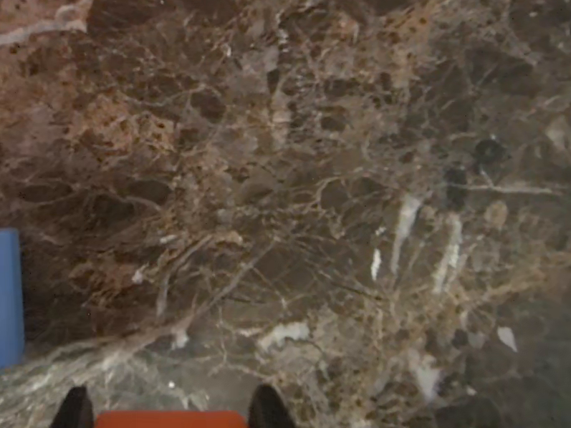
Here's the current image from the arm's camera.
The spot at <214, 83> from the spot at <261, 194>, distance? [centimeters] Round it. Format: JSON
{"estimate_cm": 3}
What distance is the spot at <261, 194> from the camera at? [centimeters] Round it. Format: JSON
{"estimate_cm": 15}
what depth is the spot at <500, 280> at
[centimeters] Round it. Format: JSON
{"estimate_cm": 18}
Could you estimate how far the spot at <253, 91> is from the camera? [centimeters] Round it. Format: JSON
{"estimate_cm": 15}
